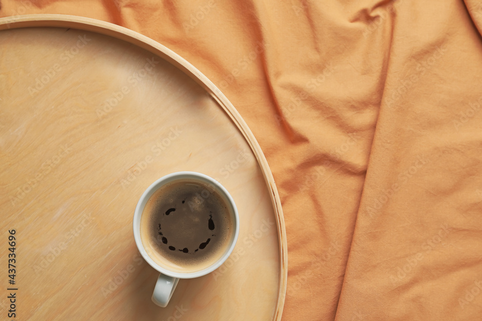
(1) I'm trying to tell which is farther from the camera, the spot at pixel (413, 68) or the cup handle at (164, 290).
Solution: spot at pixel (413, 68)
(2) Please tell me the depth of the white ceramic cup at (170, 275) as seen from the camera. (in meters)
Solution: 0.394
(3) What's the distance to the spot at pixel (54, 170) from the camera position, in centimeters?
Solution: 43.7
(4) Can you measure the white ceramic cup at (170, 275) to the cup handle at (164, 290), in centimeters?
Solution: 1.1
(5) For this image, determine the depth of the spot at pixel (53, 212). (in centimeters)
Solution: 43.6
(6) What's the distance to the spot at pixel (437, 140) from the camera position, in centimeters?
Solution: 56.0
